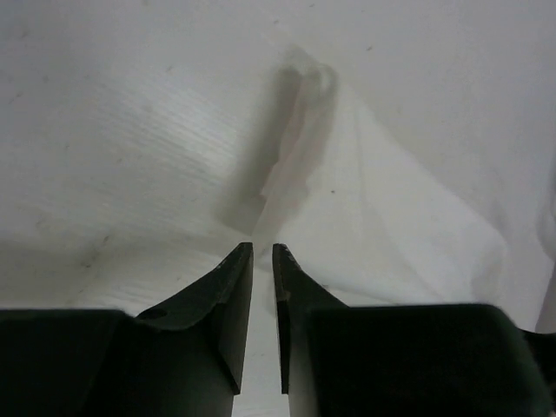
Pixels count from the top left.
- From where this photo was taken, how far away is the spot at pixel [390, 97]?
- Approximately 245 millimeters.
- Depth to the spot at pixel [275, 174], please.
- About 193 millimeters from the camera.
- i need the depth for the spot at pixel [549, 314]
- Depth: 686 millimeters.
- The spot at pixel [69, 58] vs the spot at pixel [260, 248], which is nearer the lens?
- I'd say the spot at pixel [69, 58].
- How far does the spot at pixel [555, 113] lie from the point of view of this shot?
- Around 493 millimeters.
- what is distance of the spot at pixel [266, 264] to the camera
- That's 201 millimeters.
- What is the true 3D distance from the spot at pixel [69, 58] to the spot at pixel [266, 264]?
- Somewhere around 137 millimeters.
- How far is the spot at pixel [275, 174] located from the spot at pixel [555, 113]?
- Around 527 millimeters, point to point.
